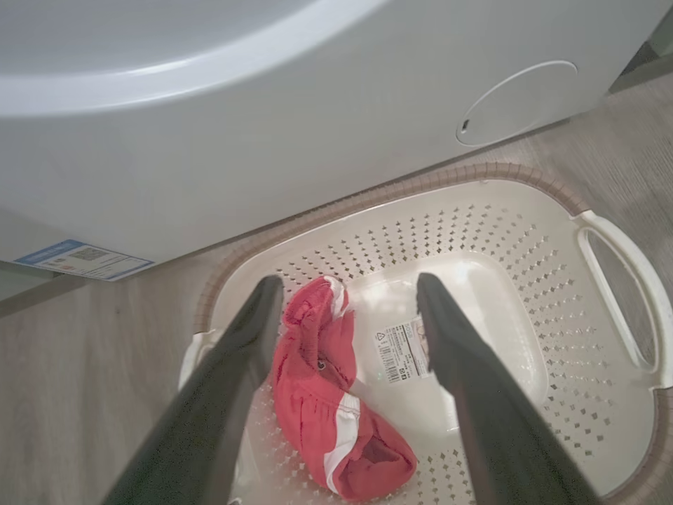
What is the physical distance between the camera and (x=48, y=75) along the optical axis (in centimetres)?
18.7

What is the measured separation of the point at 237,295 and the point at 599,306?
0.900 feet

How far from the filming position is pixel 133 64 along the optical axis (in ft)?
0.640

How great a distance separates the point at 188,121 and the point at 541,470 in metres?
0.245

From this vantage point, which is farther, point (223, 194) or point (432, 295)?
point (223, 194)

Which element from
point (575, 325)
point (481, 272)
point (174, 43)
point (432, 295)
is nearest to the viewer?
point (432, 295)

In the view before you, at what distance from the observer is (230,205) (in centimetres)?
34.8

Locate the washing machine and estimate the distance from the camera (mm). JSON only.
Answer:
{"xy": [262, 140], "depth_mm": 262}

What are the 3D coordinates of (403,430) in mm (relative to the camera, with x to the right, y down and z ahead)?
(69, 184, 357)

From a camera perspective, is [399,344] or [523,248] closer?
[523,248]

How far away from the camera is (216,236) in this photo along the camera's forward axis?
0.411m

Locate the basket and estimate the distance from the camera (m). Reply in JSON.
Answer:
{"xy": [543, 315], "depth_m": 0.298}

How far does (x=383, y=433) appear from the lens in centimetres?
32.0

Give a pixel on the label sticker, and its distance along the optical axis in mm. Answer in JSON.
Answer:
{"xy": [404, 346], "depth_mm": 377}

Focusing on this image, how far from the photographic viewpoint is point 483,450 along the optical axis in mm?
60

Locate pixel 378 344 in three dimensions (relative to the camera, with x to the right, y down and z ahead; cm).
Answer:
(4.7, 10.1, 38.4)

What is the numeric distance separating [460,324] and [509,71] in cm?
25.5

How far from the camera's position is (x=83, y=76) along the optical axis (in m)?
0.193

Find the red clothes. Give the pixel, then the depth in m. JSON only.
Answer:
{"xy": [325, 393], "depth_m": 0.312}

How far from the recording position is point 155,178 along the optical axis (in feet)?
0.897

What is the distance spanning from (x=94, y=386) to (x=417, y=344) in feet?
1.388
